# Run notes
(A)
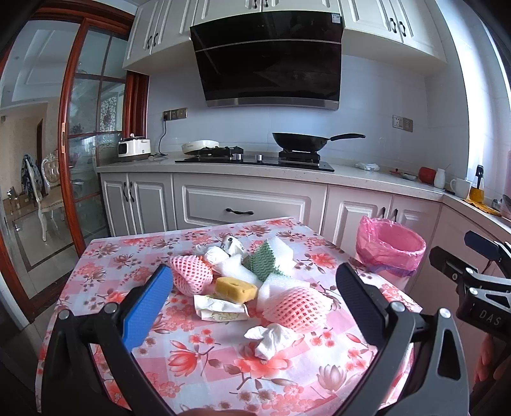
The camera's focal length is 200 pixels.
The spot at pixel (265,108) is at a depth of 123.2 cm.
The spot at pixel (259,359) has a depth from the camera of 24.1 cm.
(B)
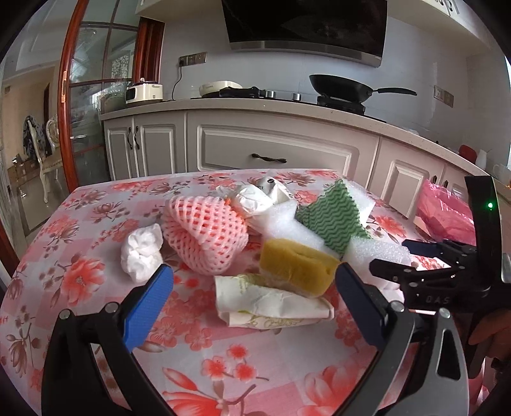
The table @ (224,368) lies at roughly 12.0 cm from the camera.
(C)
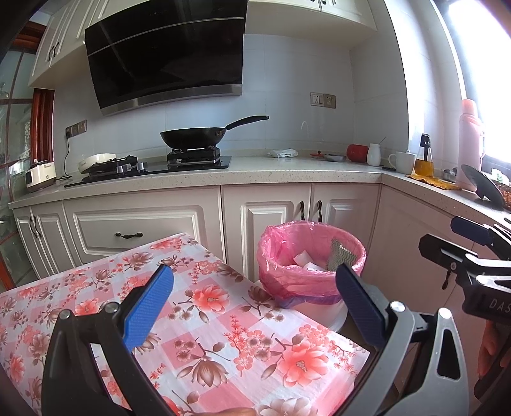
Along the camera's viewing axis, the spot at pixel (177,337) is 26.1 cm out.
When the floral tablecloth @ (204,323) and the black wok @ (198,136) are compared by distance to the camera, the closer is the floral tablecloth.
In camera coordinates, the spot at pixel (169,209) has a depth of 61.7 cm.
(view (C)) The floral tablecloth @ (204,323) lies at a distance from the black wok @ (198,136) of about 67.1 cm.
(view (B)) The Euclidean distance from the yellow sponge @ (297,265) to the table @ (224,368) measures 10.6 cm.
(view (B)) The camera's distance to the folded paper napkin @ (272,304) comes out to 13.5 cm.
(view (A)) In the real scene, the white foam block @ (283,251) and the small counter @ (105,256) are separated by 51.1 cm, point to point.
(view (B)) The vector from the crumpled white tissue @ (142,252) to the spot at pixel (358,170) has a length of 65.3 cm.
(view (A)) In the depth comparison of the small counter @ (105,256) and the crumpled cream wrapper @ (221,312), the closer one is the crumpled cream wrapper.
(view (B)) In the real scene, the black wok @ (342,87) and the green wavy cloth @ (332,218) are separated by 69.4 cm, point to point.
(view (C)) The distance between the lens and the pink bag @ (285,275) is 33.3 cm.
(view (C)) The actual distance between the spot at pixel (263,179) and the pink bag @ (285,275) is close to 32.3 cm.
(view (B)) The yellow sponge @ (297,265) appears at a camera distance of 14.6 cm.
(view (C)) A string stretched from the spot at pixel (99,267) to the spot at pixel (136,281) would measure 15.5 cm.
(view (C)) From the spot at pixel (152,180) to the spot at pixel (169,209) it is 11.6 cm.
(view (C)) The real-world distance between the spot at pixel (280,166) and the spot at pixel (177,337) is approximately 57.5 cm.
